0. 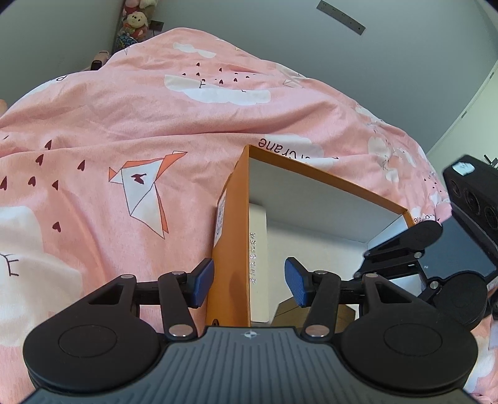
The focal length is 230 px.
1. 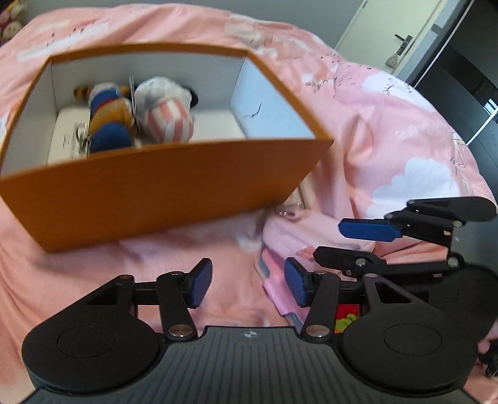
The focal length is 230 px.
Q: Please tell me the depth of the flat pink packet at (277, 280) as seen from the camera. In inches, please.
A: 9.1 inches
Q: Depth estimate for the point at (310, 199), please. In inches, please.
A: 12.3 inches
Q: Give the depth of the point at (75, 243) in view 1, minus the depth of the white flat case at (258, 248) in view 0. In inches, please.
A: -4.3 inches
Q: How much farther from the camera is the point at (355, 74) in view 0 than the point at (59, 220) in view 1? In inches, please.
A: 58.3 inches
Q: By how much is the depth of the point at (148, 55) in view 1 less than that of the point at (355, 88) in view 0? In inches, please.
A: 57.9 inches
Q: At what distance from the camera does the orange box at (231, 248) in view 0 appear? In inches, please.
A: 7.6 inches
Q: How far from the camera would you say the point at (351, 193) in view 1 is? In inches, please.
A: 11.7 inches
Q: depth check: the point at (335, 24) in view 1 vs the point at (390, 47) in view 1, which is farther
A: the point at (335, 24) in view 1
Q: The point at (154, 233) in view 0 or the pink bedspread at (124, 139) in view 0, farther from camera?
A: the pink bedspread at (124, 139) in view 0
